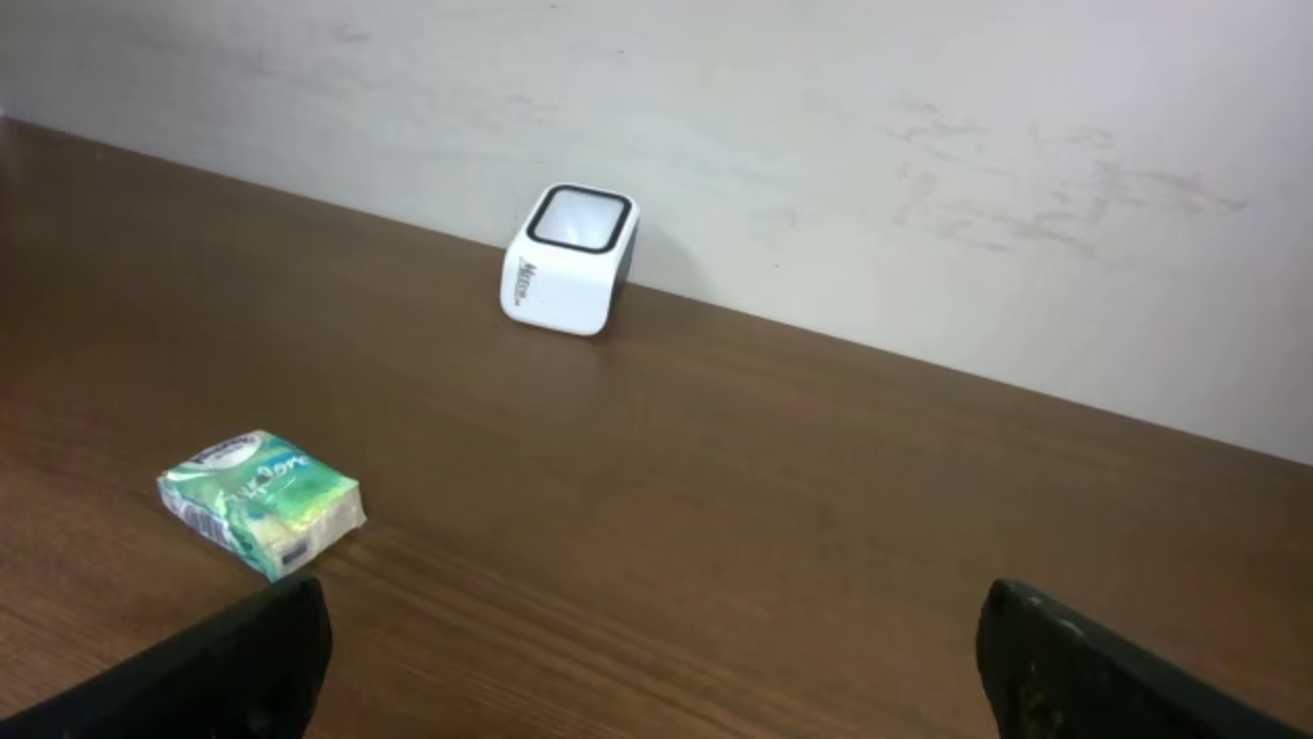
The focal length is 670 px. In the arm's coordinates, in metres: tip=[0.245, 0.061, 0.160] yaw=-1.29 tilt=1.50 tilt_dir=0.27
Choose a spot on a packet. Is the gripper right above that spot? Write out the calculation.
Packet: at (261, 503)
Going straight down, the gripper lands: below the image
Offset right in the image ≈ -0.156 m
Offset up in the image ≈ 0.160 m
Image right, in the arm's axes = (cos(yaw), sin(yaw)) = (cos(-1.29), sin(-1.29)) = (0.277, -0.961)
Image up, in the arm's axes = (-sin(yaw), cos(yaw)) = (0.961, 0.277)
Move = offset right · image right + offset up · image up = -0.156 · (0.277, -0.961) + 0.160 · (0.961, 0.277) = (0.111, 0.194) m
New position = tip + move = (0.245, 0.061) + (0.111, 0.194) = (0.356, 0.255) m
Length of the move = √(0.111² + 0.194²) = 0.224 m
Lined up (within 0.02 m)? 0.224 ≥ 0.02, so no
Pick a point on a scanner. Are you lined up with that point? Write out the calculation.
Scanner: at (569, 261)
Going straight down, the gripper lands: below the image
Offset right in the image ≈ -0.053 m
Offset up in the image ≈ 0.433 m
Image right, in the arm's axes = (cos(yaw), sin(yaw)) = (cos(-1.29), sin(-1.29)) = (0.277, -0.961)
Image up, in the arm's axes = (-sin(yaw), cos(yaw)) = (0.961, 0.277)
Move = offset right · image right + offset up · image up = -0.053 · (0.277, -0.961) + 0.433 · (0.961, 0.277) = (0.401, 0.171) m
New position = tip + move = (0.245, 0.061) + (0.401, 0.171) = (0.646, 0.232) m
Length of the move = √(0.401² + 0.171²) = 0.436 m
Lined up (within 0.02 m)? 0.436 ≥ 0.02, so no
